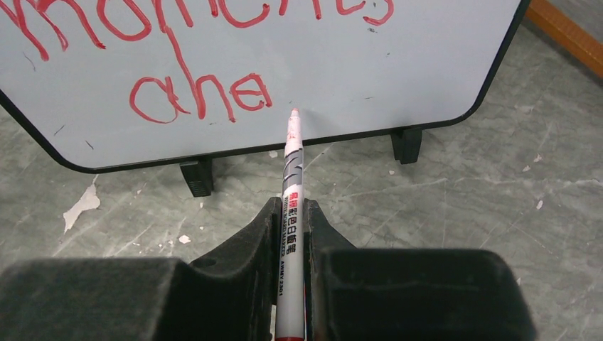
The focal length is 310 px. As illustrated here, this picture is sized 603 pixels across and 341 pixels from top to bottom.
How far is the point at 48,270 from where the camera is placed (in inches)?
1.39

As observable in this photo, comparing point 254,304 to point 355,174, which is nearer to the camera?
point 254,304

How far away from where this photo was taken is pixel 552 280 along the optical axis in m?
0.247

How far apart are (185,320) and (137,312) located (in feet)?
0.041

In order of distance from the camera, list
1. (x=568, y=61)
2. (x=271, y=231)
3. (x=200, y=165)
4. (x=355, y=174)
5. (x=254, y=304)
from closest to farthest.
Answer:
1. (x=254, y=304)
2. (x=271, y=231)
3. (x=200, y=165)
4. (x=355, y=174)
5. (x=568, y=61)

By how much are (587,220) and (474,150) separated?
111mm

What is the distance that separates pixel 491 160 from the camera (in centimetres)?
25.9

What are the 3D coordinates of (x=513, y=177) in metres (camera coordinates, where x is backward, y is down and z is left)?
(-0.258, 0.007, -0.174)

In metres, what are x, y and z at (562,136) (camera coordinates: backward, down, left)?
(-0.266, -0.028, -0.223)

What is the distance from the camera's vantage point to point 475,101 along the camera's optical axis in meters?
0.207

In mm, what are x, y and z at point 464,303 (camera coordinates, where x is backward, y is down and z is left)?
(-31, 14, -16)

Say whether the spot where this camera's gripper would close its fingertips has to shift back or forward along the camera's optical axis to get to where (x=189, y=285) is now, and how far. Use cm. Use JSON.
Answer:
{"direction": "back", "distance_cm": 10.5}

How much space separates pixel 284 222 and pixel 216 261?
5.4cm

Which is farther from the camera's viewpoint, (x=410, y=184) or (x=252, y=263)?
(x=410, y=184)

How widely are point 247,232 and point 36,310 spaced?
0.075 meters

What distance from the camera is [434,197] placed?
251 mm

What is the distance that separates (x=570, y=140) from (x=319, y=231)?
0.282 m

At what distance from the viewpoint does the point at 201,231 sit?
0.776 feet

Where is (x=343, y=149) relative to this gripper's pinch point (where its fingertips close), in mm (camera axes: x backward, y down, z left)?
(-104, -35, -35)

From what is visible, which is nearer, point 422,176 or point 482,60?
point 482,60

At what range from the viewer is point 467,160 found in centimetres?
25.8

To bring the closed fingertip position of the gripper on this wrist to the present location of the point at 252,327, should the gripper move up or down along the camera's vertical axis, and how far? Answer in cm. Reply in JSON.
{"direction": "down", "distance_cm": 1.9}

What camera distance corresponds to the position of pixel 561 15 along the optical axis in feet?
0.857

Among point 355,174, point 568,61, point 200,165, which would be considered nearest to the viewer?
point 200,165

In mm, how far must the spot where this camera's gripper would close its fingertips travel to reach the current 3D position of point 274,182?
99

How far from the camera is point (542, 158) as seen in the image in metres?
0.262

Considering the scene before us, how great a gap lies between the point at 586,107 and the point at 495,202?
12.5 centimetres
